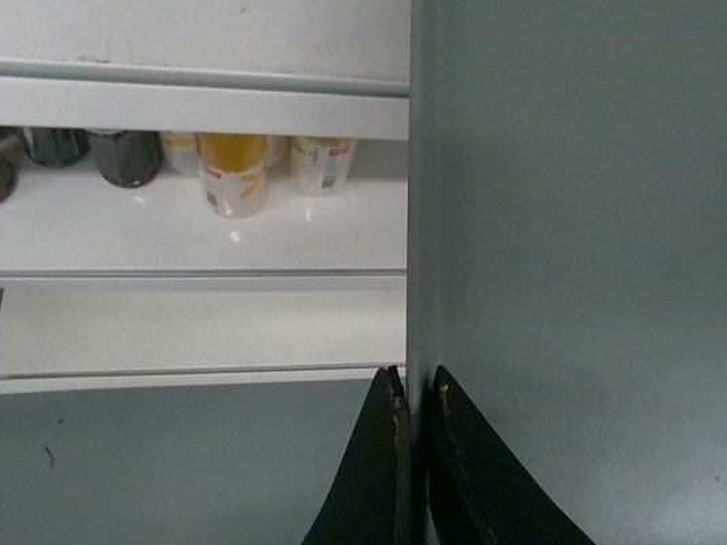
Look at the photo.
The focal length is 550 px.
The distance between the lens and pixel (x=607, y=63) is 13.0 centimetres.
Pixel (x=42, y=225) has a depth from the camera of 52.9 centimetres.
In camera coordinates, pixel (x=100, y=155) has a depth of 53.4 centimetres.
Pixel (x=105, y=84) appears at a camera distance of 27.9 centimetres.
